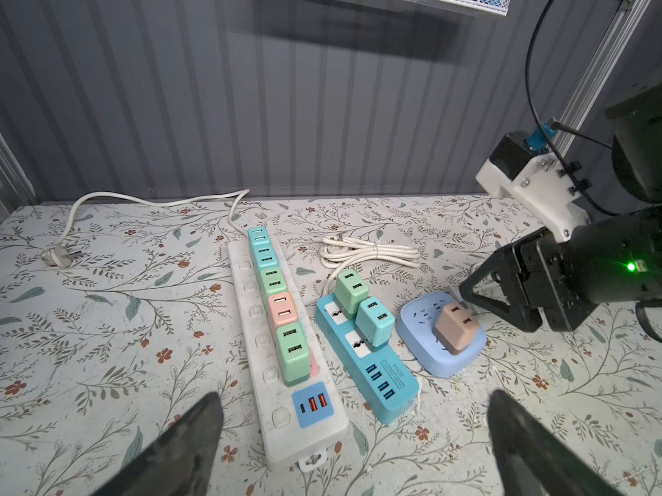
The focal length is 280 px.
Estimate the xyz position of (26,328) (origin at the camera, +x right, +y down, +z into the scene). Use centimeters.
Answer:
(-35.4, 8.8, 35.9)

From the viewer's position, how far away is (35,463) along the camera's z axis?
263 millimetres

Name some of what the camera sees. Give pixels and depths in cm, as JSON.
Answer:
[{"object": "block", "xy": [457, 327], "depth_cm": 30.7}, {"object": "white power strip", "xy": [258, 343], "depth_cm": 32.4}, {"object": "teal USB strip", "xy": [386, 387], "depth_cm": 29.6}]

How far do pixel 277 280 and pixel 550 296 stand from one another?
0.268 meters

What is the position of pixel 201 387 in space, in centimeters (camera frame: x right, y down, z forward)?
(-13.9, 14.2, 31.6)

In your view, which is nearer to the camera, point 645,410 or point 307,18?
point 645,410

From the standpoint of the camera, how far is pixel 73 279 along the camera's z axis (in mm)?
419

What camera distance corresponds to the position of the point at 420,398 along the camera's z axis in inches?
12.47

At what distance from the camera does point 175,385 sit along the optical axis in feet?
1.041

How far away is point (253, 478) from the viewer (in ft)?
0.847

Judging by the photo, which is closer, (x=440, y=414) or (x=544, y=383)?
(x=440, y=414)

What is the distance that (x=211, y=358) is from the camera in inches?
13.46

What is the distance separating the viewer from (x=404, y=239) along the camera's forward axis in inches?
21.72

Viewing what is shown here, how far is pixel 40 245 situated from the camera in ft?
1.526

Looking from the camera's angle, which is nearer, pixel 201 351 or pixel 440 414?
pixel 440 414

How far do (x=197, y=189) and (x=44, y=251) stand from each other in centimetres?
26.2

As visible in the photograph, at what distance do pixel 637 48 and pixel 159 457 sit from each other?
3.179ft

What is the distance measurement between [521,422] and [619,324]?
0.549 meters
